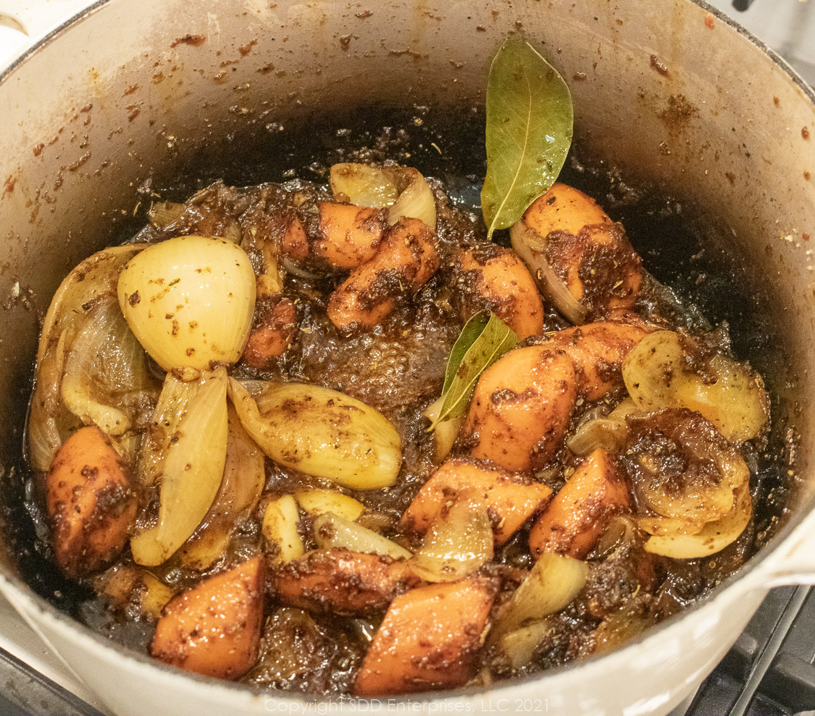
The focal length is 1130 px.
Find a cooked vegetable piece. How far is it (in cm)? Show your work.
Location: (58, 343)
Edges: (32, 467), (98, 252)
Apparent size = √((98 − 32)² + (467 − 252)²) = 225 px
Real size ≈ 7.1 cm
Depth = focal length × real size ÷ apparent size = 1130 × 7.1 ÷ 225 = 35.7 cm
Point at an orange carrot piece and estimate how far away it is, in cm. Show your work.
Location: (88, 503)
Edges: (88, 573), (89, 427)
Apparent size = √((89 − 88)² + (573 − 427)²) = 146 px
Real size ≈ 4.1 cm
Depth = focal length × real size ÷ apparent size = 1130 × 4.1 ÷ 146 = 31.7 cm
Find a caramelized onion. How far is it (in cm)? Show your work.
Location: (189, 472)
Edges: (155, 564), (223, 369)
Apparent size = √((223 − 155)² + (564 − 369)²) = 207 px
Real size ≈ 6.0 cm
Depth = focal length × real size ÷ apparent size = 1130 × 6.0 ÷ 207 = 32.8 cm
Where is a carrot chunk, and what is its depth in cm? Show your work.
Location: (479, 492)
Edges: (414, 499), (551, 493)
Apparent size = √((551 − 414)² + (499 − 493)²) = 137 px
Real size ≈ 3.9 cm
Depth = focal length × real size ÷ apparent size = 1130 × 3.9 ÷ 137 = 32.2 cm
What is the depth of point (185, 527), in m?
0.328
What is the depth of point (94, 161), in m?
0.369
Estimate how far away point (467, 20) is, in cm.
37.8
